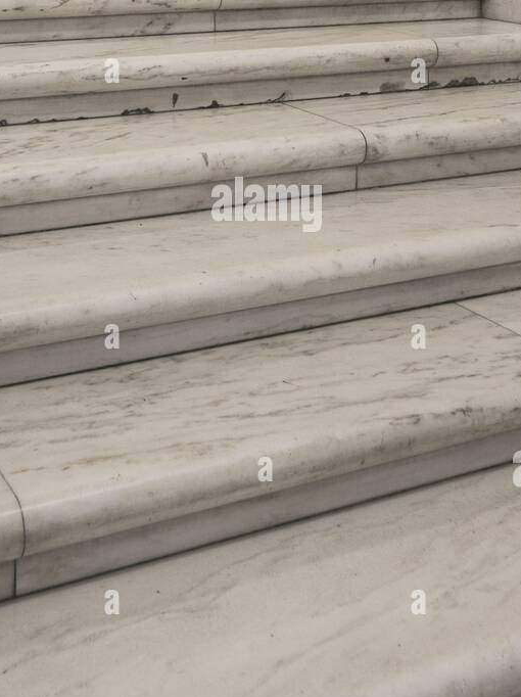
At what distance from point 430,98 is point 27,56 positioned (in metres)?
1.12

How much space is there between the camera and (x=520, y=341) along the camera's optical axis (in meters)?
2.23

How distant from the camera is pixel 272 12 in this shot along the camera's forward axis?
3512 mm

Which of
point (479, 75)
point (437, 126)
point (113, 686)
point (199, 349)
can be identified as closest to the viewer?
point (113, 686)

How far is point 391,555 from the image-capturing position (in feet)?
5.98

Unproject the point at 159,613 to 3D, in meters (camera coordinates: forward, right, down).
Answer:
(1.69, -0.15, 0.38)

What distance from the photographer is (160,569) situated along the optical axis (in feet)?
5.90

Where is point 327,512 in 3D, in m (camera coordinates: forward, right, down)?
(1.95, 0.11, 0.28)

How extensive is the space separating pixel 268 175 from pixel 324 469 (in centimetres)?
97

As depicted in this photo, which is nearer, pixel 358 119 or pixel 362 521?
pixel 362 521

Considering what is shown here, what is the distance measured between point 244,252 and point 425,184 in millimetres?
741

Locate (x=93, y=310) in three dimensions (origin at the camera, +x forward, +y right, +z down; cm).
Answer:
(204, -30, -7)

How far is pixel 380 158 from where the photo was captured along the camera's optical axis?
2758mm

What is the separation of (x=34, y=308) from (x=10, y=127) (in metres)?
0.96

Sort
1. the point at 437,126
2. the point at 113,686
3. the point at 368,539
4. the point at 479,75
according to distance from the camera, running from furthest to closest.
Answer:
the point at 479,75, the point at 437,126, the point at 368,539, the point at 113,686

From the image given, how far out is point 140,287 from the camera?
6.89 ft

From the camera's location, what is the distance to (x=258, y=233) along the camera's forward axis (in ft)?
8.00

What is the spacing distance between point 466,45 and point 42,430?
198 cm

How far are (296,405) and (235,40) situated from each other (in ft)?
5.53

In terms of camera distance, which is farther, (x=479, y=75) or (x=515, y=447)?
(x=479, y=75)

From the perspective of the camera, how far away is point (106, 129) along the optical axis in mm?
2759

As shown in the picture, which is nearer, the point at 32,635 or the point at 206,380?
the point at 32,635

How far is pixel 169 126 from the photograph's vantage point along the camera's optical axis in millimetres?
2800
